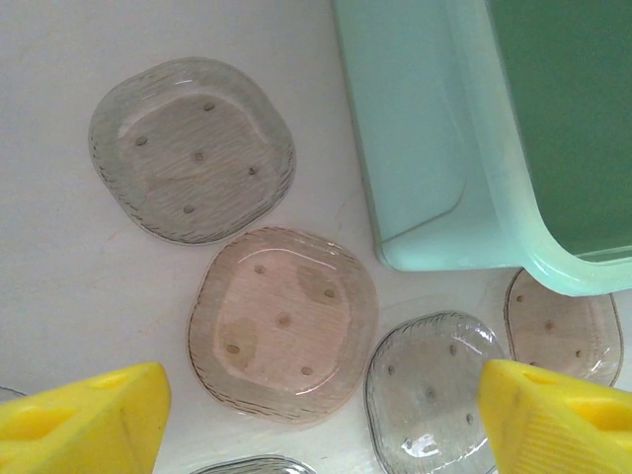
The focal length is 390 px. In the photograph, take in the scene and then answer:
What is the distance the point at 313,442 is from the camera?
0.305 meters

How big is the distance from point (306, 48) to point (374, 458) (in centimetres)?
36.9

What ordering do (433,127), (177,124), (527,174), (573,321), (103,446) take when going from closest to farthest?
(103,446) < (527,174) < (433,127) < (177,124) < (573,321)

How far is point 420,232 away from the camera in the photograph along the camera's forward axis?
0.874 feet

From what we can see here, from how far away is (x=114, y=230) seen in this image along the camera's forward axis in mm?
290

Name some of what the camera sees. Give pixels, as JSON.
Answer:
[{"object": "pinkish see-through plastic plate", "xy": [284, 324]}]

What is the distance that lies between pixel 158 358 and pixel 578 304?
0.415 metres

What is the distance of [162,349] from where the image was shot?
0.937 ft

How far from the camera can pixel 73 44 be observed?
304 mm

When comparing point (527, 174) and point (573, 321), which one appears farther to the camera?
point (573, 321)

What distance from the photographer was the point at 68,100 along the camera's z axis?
296 millimetres

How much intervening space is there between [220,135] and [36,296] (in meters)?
0.181

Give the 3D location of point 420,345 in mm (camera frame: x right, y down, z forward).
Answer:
(93, 98, 348)

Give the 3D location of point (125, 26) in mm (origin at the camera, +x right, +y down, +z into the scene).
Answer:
(-159, -175, 320)

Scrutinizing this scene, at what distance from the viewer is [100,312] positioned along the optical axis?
0.278 metres

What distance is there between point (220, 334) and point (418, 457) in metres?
0.197

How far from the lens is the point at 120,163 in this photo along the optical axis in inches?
11.80

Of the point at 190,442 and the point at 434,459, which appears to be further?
the point at 434,459
